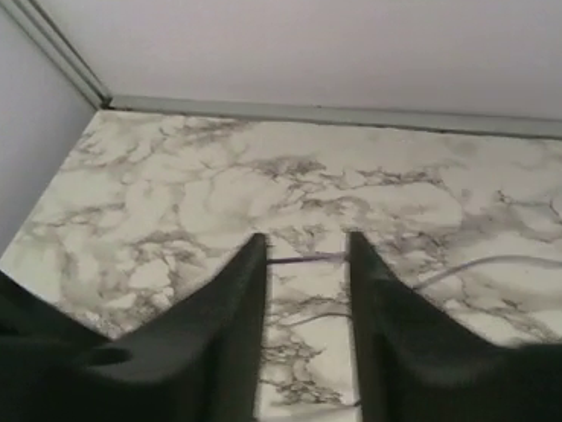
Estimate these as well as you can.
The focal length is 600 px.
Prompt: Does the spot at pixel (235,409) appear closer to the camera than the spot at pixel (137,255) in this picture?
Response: yes

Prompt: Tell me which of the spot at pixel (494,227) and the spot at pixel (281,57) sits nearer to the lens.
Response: the spot at pixel (494,227)

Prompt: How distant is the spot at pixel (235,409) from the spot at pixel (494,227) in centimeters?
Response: 54.1cm

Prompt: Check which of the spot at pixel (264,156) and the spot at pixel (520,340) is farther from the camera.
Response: the spot at pixel (264,156)

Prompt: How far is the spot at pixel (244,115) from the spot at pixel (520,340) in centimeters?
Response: 46.9cm

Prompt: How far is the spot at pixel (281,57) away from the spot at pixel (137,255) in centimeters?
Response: 30.3cm

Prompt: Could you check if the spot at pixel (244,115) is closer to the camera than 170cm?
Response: yes

